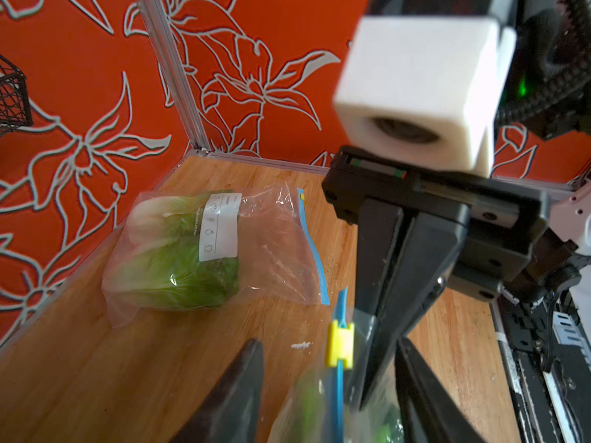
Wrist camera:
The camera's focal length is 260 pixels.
How far to go forward till I'm level with the cabbage @ (173,257)? -> Roughly 23.7 centimetres.
How big is the sideways gap from the hand to the cabbage @ (173,257), and which way? -> Left by 22.7 centimetres.
